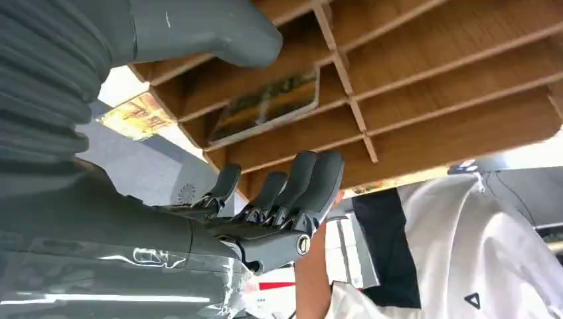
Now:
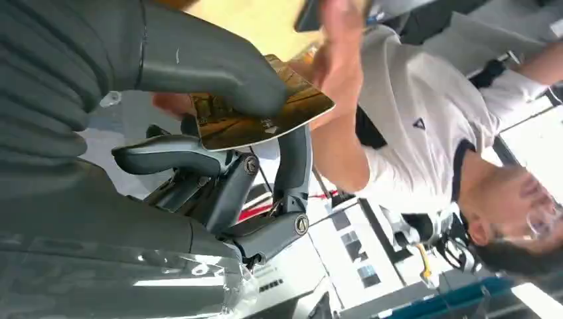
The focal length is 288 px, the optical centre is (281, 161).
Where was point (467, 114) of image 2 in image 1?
[552, 307]
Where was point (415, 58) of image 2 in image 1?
[496, 219]
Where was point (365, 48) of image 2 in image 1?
[440, 189]
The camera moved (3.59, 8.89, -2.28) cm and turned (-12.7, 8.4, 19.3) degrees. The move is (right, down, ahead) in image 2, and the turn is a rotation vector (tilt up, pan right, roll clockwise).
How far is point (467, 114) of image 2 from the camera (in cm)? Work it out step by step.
In image 1: (552, 307)
Lens distortion: small
With the camera's turn undone = (552, 307) rotated by (12.7, -8.4, -19.3) degrees = (489, 150)
Parallax in y = 150 - 114 = 36 px
Pixels from centre = 150 - 161 = -11 px
Depth = (focal length · move down - pixels from centre · move ahead) / parallax = (288 · 8.89 - (-11) · (-2.28)) / 36 = (2560.32 - 25.08) / 36 = 2535.24 / 36 = 70.4 cm
